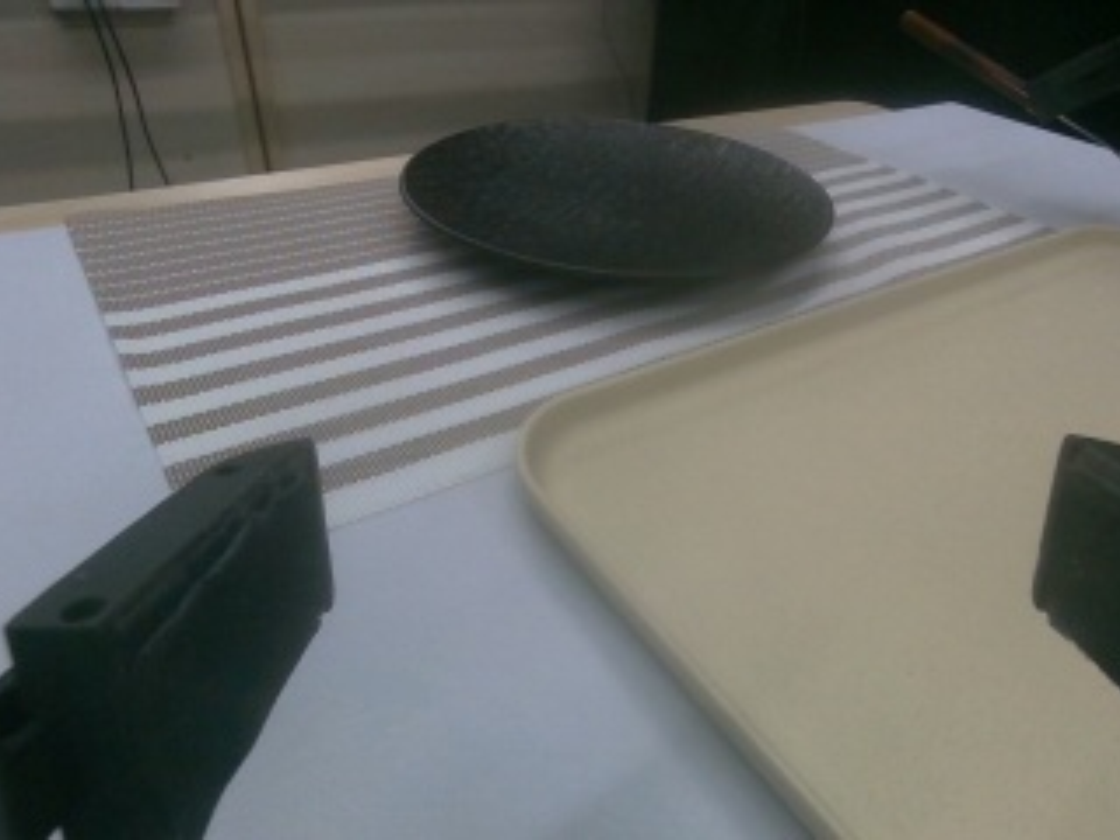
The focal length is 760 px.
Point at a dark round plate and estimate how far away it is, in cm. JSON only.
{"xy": [593, 197], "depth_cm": 39.3}
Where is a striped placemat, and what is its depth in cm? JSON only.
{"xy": [309, 323], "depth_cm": 29.0}
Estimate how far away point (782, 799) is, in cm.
15.5
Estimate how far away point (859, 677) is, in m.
0.18
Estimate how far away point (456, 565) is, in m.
0.20
